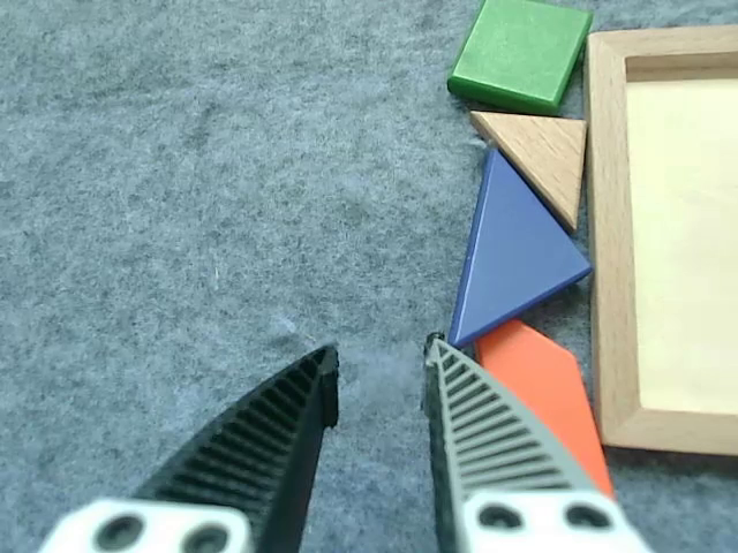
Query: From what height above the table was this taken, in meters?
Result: 0.154
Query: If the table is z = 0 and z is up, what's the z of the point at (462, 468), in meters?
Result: 0.069
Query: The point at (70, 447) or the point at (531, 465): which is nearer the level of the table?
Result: point at (70, 447)
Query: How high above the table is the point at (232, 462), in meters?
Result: 0.067
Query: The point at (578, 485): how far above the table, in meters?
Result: 0.070
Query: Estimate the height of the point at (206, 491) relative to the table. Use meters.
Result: 0.074
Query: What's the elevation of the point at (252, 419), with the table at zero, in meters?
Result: 0.058
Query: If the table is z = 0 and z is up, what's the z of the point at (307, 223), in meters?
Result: 0.000
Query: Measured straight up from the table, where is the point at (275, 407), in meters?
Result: 0.052
